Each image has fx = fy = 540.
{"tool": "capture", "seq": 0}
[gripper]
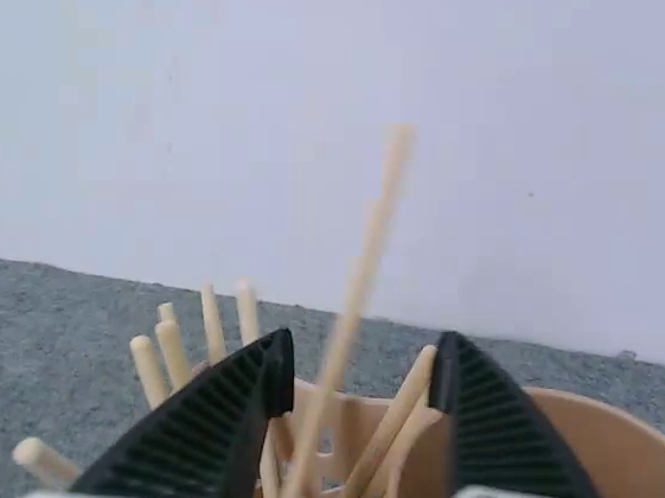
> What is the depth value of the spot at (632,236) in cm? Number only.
39.0
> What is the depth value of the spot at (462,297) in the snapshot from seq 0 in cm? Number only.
44.0
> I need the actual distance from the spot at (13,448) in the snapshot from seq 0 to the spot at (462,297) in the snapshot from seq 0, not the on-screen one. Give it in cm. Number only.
32.7
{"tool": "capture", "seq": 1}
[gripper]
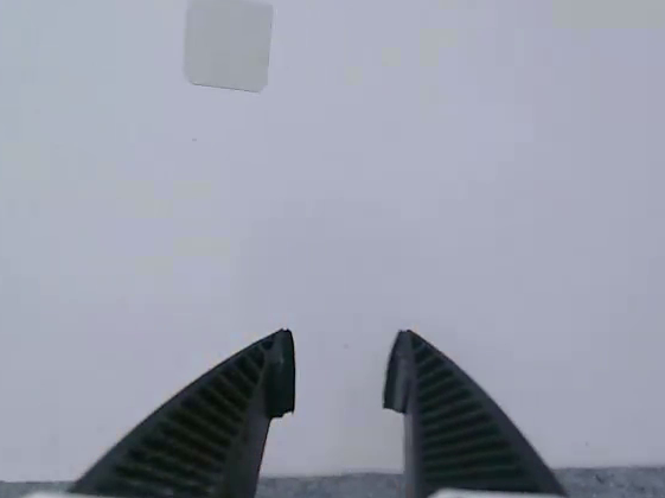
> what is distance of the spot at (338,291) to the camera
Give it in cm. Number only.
43.7
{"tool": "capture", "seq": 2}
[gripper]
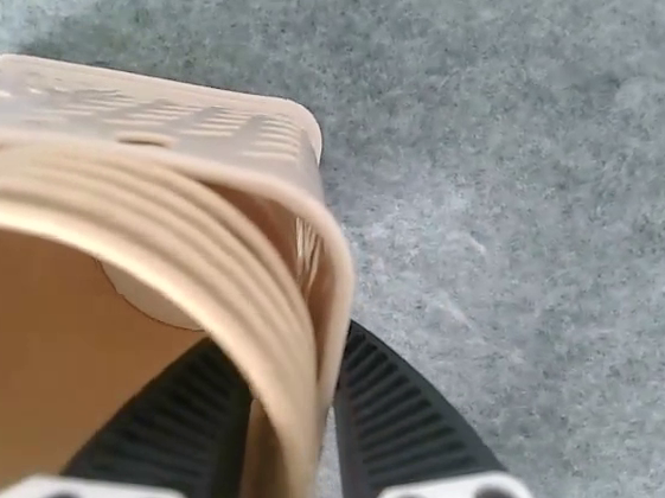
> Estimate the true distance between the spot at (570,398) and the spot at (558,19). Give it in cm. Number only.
16.8
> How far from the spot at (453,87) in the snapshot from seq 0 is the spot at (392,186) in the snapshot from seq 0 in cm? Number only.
8.0
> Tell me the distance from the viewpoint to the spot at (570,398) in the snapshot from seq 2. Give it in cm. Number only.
25.5
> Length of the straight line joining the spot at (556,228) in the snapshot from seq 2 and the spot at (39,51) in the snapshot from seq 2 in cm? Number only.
23.6
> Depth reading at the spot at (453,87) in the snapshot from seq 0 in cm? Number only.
34.9
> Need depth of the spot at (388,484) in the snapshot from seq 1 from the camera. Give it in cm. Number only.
47.5
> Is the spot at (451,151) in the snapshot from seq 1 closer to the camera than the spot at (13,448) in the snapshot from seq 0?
Nope.
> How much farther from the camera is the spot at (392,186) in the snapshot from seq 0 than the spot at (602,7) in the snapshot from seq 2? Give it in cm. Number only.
16.5
